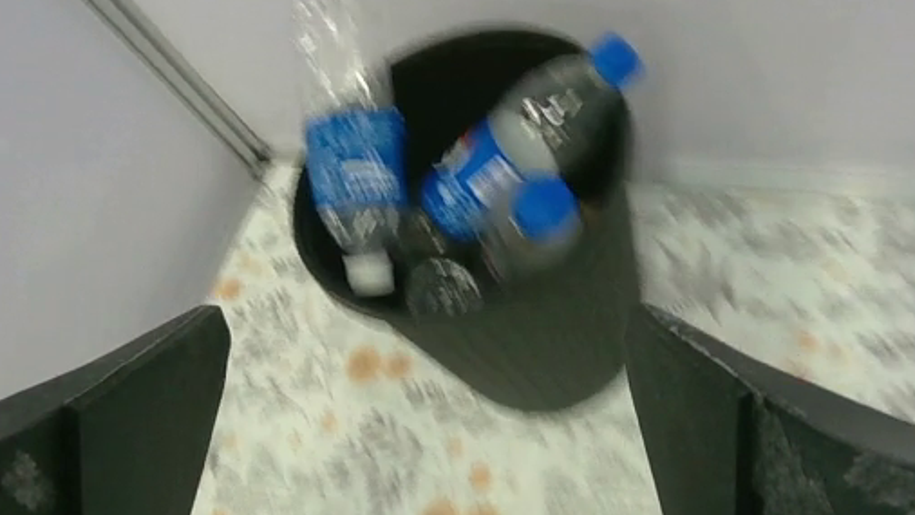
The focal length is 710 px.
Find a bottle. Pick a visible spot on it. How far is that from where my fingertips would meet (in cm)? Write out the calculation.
Where the fingertips would meet: pixel (420, 326), depth ≈ 14.9 cm
Bottle: pixel (543, 127), depth ≈ 44.6 cm
Forward = object depth - fingertip depth = 44.6 - 14.9 = 29.7 cm
Right of the fingertips ≈ 7.4 cm
Down from the fingertips ≈ -8.6 cm
Straight-line distance = √(forward² + right² + down²) = √(29.7² + 7.4² + (-8.6)²) = 31.8 cm
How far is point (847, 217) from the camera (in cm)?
62.4
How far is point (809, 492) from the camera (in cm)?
7.7
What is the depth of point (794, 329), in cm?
59.2
